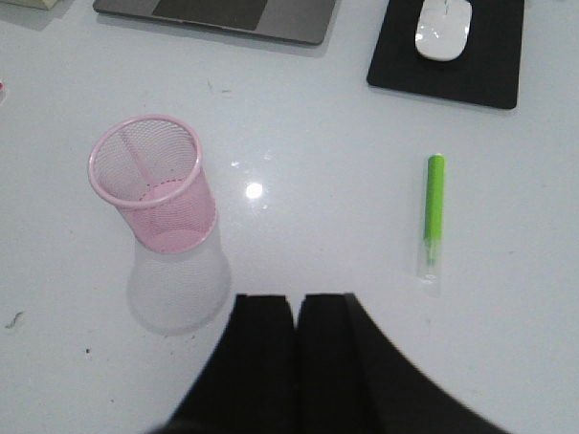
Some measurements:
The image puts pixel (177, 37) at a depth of 578 mm.
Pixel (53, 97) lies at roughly 539 mm from the camera.
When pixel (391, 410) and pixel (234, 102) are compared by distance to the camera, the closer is pixel (391, 410).
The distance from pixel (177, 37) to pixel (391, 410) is 585 mm.
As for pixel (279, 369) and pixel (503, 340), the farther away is pixel (503, 340).
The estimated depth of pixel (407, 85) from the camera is 525 mm.
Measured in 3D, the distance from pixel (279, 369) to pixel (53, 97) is 552 mm.
